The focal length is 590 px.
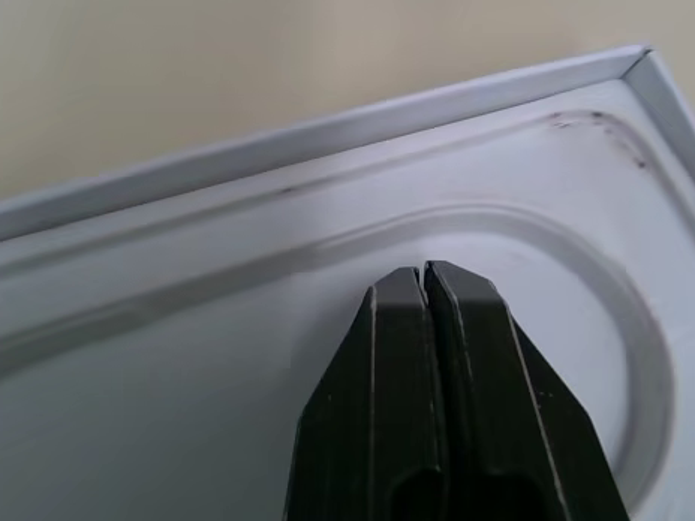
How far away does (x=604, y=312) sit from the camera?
0.11 metres

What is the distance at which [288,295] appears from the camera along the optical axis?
10.0 centimetres

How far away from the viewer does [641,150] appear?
123 mm

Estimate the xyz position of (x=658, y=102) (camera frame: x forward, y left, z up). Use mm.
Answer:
(126, -69, 35)

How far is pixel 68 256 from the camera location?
0.316 ft

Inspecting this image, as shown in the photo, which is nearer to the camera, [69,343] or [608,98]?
[69,343]

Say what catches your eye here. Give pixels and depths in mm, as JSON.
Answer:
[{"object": "insert", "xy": [613, 324], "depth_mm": 109}]

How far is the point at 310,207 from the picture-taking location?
0.11 m

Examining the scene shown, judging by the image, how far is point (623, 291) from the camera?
0.364ft

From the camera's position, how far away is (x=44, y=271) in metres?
0.10

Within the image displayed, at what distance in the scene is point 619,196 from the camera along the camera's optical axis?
0.387 feet

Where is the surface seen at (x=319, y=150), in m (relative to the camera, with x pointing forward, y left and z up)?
(0.109, 0.005, 0.020)

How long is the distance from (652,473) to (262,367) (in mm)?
68

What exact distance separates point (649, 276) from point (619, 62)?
48 mm

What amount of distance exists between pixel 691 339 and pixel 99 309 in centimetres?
10.5
